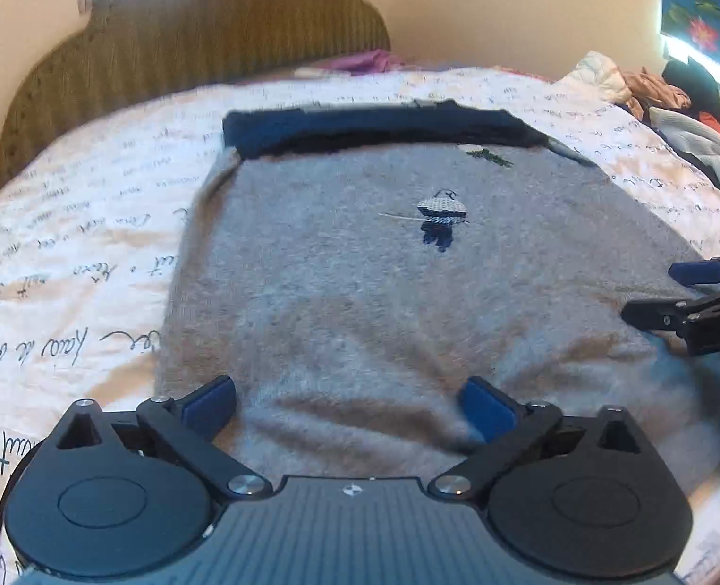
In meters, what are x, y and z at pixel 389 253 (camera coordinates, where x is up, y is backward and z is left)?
(0.024, -0.214, -0.018)

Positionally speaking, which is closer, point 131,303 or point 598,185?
point 131,303

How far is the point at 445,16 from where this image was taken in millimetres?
1643

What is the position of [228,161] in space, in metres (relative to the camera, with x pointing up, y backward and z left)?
(0.123, -0.300, 0.122)

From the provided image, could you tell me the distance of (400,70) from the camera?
0.92 metres

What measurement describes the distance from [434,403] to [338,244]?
12.1cm

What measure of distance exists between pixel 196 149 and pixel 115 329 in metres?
0.28

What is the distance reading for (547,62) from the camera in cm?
150.3

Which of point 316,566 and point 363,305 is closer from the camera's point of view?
point 316,566

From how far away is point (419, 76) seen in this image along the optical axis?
69.9 cm

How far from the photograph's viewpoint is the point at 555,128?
473mm

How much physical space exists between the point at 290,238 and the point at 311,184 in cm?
8.1

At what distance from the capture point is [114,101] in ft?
2.49

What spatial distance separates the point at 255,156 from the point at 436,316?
259 mm

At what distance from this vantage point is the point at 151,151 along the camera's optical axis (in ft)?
1.26

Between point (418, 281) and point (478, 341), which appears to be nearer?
point (478, 341)

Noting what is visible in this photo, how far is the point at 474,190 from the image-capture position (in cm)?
28.0

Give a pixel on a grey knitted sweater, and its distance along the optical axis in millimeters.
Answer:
[355,285], 191 millimeters
